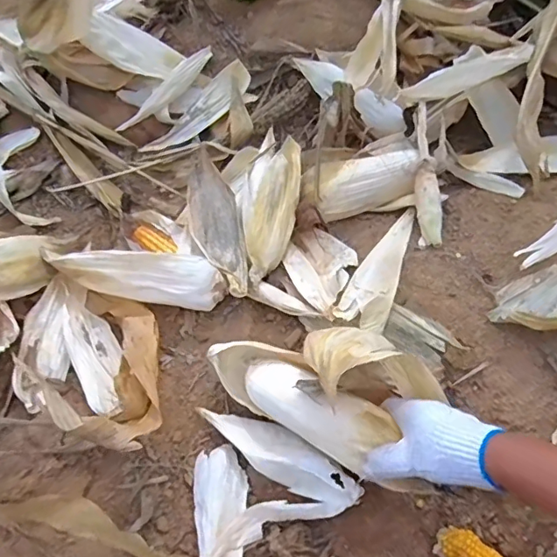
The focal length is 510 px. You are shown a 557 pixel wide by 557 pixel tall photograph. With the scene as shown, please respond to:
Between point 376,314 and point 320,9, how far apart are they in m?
0.648

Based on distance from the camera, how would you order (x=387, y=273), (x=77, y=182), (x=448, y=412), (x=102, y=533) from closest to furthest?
(x=448, y=412)
(x=102, y=533)
(x=387, y=273)
(x=77, y=182)

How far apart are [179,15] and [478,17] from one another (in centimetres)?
51.5

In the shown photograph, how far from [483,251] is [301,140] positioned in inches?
15.12

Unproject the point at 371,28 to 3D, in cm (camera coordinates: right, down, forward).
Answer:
(15.9, -42.7, 87.0)

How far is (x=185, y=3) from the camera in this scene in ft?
3.013

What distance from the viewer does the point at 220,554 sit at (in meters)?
0.507

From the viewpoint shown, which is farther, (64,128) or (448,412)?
(64,128)

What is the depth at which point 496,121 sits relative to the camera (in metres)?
0.853

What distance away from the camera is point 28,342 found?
61.8 centimetres

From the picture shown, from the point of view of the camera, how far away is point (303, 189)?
727 mm

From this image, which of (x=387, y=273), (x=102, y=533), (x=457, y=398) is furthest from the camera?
(x=387, y=273)

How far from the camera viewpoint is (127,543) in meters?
0.520

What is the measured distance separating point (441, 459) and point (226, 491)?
0.242 metres

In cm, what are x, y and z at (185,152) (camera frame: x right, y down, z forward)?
(-15.6, -21.0, 85.0)

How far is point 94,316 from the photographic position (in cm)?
67.1

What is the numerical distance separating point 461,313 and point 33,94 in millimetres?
759

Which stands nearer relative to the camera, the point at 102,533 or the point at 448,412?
the point at 448,412

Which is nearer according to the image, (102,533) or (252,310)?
(102,533)

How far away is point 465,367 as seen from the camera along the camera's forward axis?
596mm

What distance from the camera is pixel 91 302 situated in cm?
68.1

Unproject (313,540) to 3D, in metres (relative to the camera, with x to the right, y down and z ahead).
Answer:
(0.039, 0.286, 0.556)

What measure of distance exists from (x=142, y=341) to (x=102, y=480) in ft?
0.505
